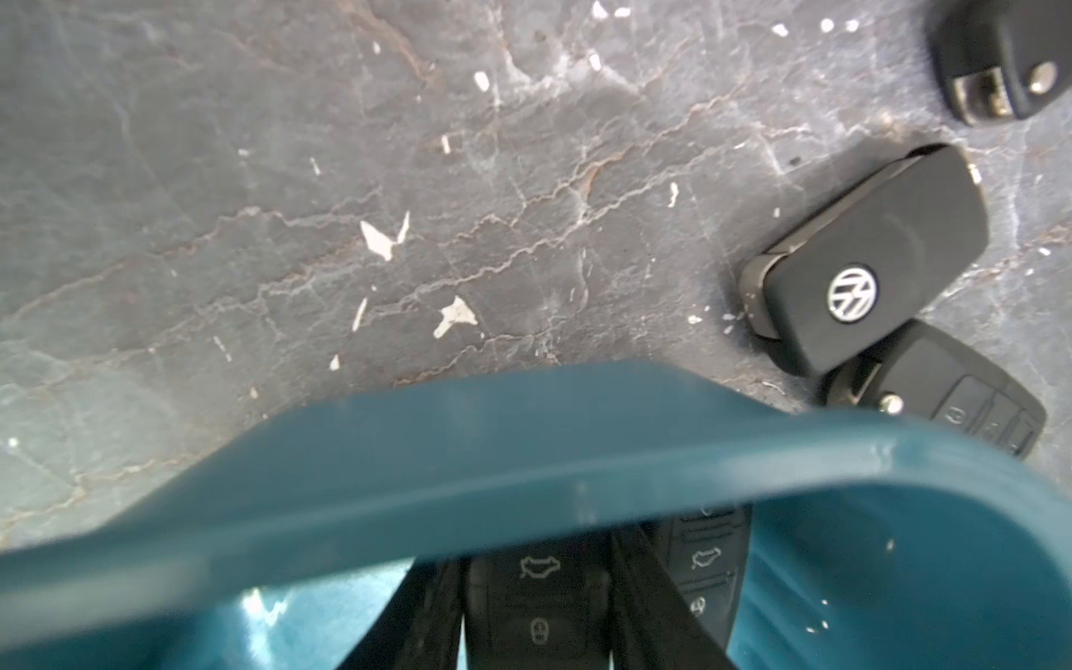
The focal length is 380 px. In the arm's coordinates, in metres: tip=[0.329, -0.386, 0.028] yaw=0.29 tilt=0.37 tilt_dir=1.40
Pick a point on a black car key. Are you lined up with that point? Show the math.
Black car key: pixel (540, 630)
Where the gripper would land: (535, 533)
Gap right in the picture: about -0.003 m
Gap up in the picture: about -0.002 m
Picture right, in the arm's axes = (cos(yaw), sin(yaw)) = (cos(0.29), sin(0.29)) = (0.958, 0.286)
Picture up, in the arm's axes = (-sin(yaw), cos(yaw)) = (-0.286, 0.958)
Move = gap right * picture right + gap up * picture up = -0.003 * (0.958, 0.286) + (-0.002) * (-0.286, 0.958) = (-0.002, -0.003) m
New position = tip + move = (0.329, -0.386) + (-0.002, -0.003) = (0.327, -0.389) m
Length of the move = sqrt((-0.002)^2 + (-0.003)^2) = 0.004 m
Lined up (within 0.02 m)? 0.004 < 0.02, so yes
